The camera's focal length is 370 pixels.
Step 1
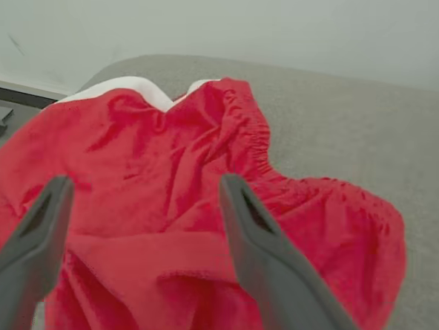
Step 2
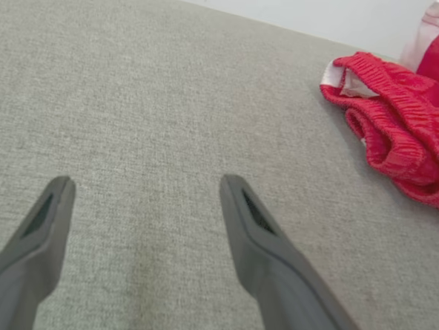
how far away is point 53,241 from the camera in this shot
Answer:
Approximately 77 millimeters
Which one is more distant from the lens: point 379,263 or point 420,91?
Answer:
Point 420,91
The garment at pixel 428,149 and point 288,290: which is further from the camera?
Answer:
The garment at pixel 428,149
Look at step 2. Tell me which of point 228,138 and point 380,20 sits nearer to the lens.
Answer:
Point 228,138
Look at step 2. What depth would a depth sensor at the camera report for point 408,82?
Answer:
Approximately 242 millimeters
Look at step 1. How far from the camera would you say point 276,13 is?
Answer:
Approximately 600 millimeters
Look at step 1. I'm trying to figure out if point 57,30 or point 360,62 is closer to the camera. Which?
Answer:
Point 360,62
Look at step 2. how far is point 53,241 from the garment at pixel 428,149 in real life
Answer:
Approximately 207 millimeters
